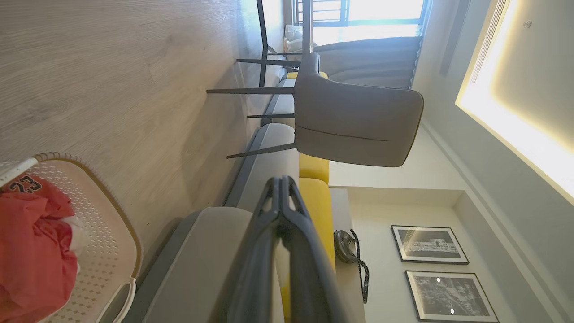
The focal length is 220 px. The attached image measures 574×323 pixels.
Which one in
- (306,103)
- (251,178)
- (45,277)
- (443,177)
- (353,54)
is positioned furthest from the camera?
(353,54)

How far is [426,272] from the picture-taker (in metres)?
2.229

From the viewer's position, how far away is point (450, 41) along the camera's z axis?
3.083 meters

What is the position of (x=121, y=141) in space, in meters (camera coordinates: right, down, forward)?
(-0.441, -0.035, 0.580)

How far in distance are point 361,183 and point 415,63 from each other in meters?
2.345

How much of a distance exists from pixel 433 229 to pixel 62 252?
10.501 feet

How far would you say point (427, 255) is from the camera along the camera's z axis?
2.360 m

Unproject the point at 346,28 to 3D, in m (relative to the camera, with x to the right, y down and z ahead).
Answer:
(1.071, -2.206, 3.824)

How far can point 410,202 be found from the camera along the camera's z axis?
282.6 centimetres

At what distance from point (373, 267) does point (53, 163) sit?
2.662 meters

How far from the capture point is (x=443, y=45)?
3289mm

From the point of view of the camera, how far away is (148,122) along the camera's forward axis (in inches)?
26.61

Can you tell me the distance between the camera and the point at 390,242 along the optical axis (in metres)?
2.518

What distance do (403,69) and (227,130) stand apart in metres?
3.493

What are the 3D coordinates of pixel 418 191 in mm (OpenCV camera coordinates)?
(1660, 473, 2704)

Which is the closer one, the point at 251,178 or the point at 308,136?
the point at 308,136

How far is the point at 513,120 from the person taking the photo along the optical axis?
2181mm

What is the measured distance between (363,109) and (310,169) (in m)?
1.484

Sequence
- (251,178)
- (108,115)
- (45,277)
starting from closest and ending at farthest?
(45,277), (108,115), (251,178)

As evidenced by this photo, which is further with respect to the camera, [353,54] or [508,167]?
[353,54]

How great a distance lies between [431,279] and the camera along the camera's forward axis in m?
2.173

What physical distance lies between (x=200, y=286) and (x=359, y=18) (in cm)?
440.8

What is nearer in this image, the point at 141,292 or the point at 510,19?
the point at 141,292
